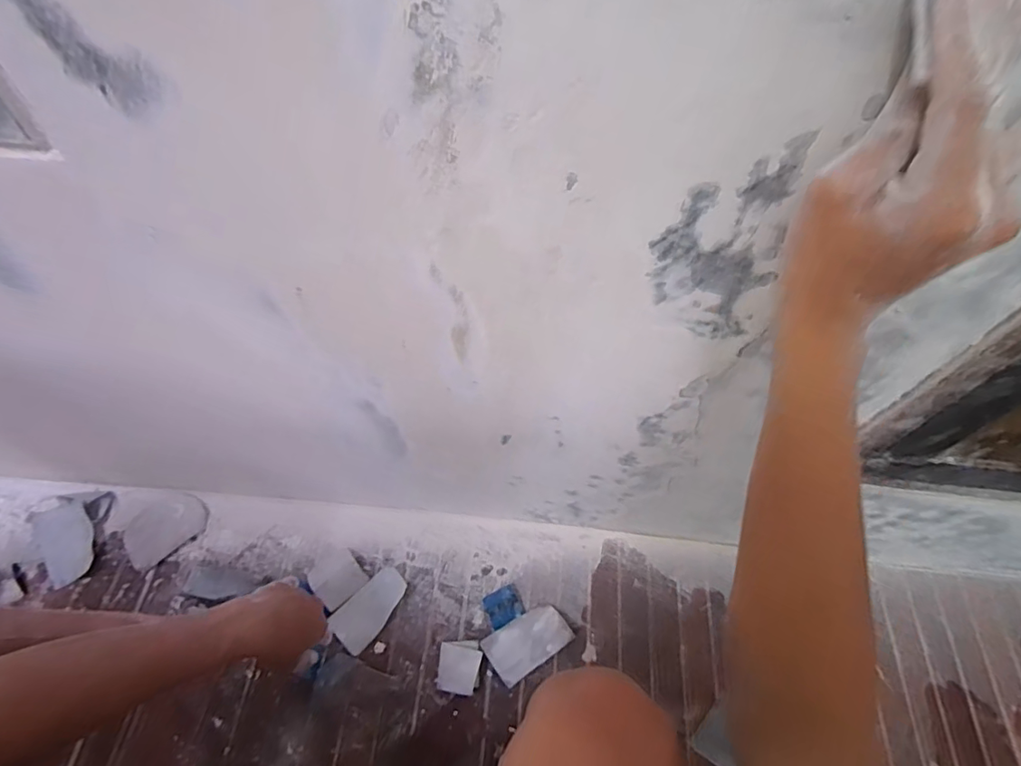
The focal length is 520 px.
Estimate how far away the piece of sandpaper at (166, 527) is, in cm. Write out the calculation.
Edges: (129, 559), (206, 504)
True size ~ 12.3 cm
Apparent size = sqrt((206 - 129)**2 + (559 - 504)**2) = 95 px
Depth = focal length * true size / apparent size = 520 * 12.3 / 95 = 67.3 cm
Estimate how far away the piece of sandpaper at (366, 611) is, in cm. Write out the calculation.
Edges: (338, 640), (404, 579)
True size ~ 11.3 cm
Apparent size = sqrt((404 - 338)**2 + (640 - 579)**2) = 90 px
Depth = focal length * true size / apparent size = 520 * 11.3 / 90 = 65.3 cm
